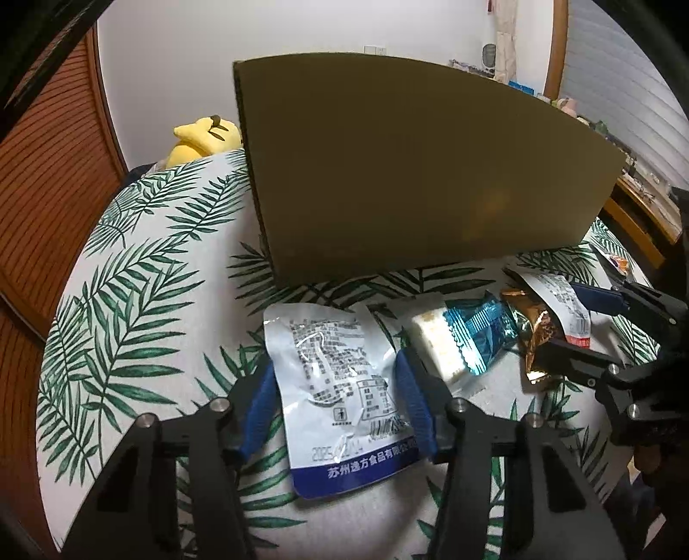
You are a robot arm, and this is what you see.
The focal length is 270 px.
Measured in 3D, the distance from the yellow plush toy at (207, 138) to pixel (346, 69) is 31.9 in.
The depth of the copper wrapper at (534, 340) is 4.6 in.
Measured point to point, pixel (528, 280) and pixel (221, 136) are 38.3 in apart.
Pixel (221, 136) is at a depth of 29.6 in.
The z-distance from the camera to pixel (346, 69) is 2.7 in.
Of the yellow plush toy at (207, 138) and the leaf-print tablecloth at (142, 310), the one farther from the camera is the yellow plush toy.
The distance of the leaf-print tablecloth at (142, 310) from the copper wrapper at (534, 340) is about 9.5 in.
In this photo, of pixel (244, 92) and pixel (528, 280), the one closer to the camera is pixel (244, 92).
